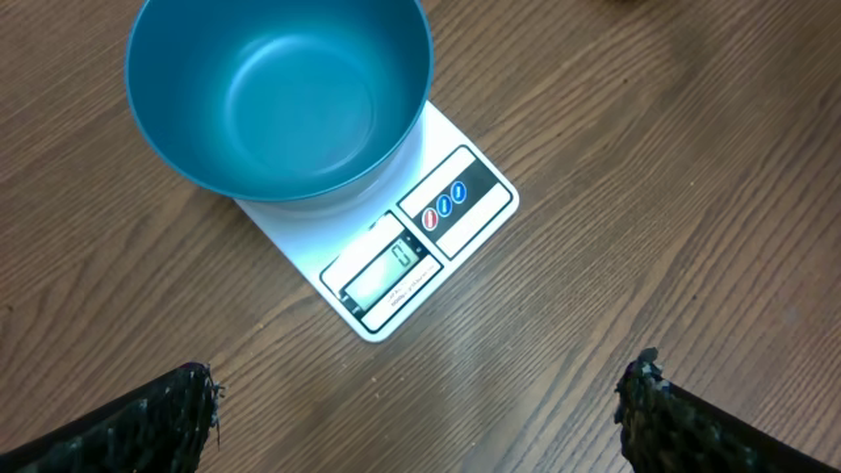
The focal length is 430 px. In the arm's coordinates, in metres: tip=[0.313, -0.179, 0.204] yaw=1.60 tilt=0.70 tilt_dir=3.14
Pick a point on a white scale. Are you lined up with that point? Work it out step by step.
White scale: pixel (375, 247)
Where the gripper would land if it went straight down: (411, 356)
Error right in the image: about -0.026 m
Error up in the image: about 0.074 m
Image right, in the arm's axes = (cos(yaw), sin(yaw)) = (cos(1.60), sin(1.60)) = (-0.029, 1.000)
Image up, in the arm's axes = (-sin(yaw), cos(yaw)) = (-1.000, -0.029)
Move = error right * image right + error up * image up = -0.026 * (-0.029, 1.000) + 0.074 * (-1.000, -0.029) = (-0.073, -0.028) m
Goal = tip + move = (0.313, -0.179) + (-0.073, -0.028) = (0.240, -0.207) m
Length of the move = sqrt((-0.073)^2 + (-0.028)^2) = 0.078 m
Lined up (within 0.02 m)? 0.078 >= 0.02, so no
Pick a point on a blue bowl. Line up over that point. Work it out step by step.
Blue bowl: pixel (279, 84)
Where the gripper would land if it went straight down: (411, 356)
Error right in the image: about -0.095 m
Error up in the image: about 0.183 m
Image right, in the arm's axes = (cos(yaw), sin(yaw)) = (cos(1.60), sin(1.60)) = (-0.029, 1.000)
Image up, in the arm's axes = (-sin(yaw), cos(yaw)) = (-1.000, -0.029)
Move = error right * image right + error up * image up = -0.095 * (-0.029, 1.000) + 0.183 * (-1.000, -0.029) = (-0.180, -0.100) m
Goal = tip + move = (0.313, -0.179) + (-0.180, -0.100) = (0.133, -0.279) m
Length of the move = sqrt((-0.180)^2 + (-0.100)^2) = 0.206 m
Lined up before moving (within 0.02 m)? 0.206 >= 0.02, so no
